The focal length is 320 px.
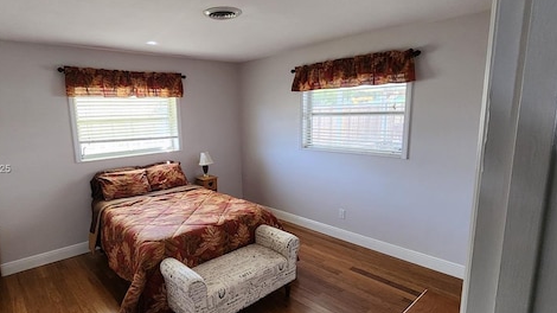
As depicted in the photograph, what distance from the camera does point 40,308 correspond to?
2.31 metres

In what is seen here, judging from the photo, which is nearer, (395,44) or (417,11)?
(417,11)

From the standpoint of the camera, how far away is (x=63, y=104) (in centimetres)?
310

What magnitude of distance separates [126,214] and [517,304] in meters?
2.99

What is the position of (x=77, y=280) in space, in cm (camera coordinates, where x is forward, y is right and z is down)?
(275, -191, 117)

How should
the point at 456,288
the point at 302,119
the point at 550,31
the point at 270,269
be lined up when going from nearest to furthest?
the point at 550,31
the point at 270,269
the point at 456,288
the point at 302,119

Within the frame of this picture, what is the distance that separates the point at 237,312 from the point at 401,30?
2.82 m

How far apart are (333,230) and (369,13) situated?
7.76 feet

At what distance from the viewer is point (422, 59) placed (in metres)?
3.07

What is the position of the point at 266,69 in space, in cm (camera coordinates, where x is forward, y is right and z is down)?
(434, -20, -116)

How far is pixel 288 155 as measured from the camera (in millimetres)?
4278

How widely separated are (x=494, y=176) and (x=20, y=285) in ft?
11.9

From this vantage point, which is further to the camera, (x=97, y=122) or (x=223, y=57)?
(x=223, y=57)

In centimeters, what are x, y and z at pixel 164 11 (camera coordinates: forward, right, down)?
(220, -82, -102)

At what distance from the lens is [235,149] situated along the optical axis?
4.84 meters

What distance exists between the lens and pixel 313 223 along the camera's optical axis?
13.4ft

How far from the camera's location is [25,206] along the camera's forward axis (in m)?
2.88

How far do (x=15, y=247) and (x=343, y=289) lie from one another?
3169 mm

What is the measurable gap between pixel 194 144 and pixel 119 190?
131 centimetres

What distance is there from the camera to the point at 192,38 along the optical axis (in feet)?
9.88

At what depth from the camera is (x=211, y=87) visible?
4433mm

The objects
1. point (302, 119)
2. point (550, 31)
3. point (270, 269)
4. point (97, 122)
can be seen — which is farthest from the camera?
point (302, 119)

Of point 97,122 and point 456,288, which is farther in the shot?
point 97,122
